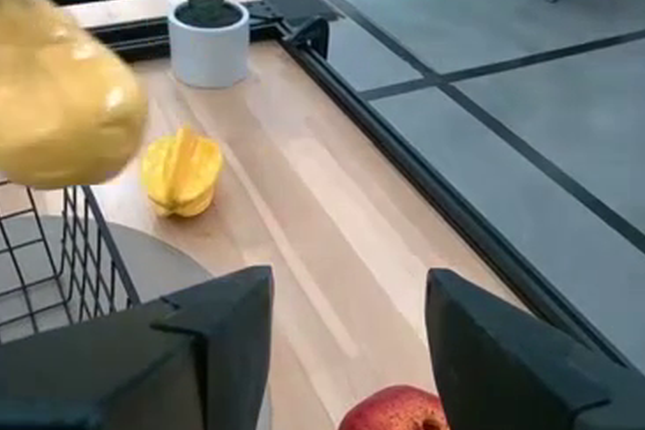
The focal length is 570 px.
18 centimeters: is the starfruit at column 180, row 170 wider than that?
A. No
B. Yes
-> A.
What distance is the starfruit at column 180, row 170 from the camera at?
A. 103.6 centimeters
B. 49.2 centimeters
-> B.
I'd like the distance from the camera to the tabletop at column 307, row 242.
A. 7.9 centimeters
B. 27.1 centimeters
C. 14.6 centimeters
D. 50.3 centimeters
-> D.
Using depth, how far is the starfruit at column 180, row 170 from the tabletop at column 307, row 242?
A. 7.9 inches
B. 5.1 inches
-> B.
